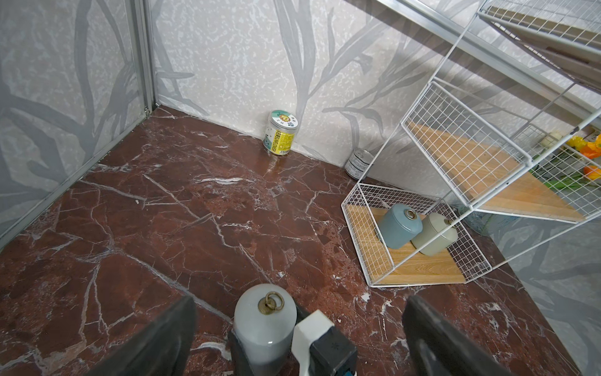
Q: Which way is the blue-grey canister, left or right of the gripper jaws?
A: right
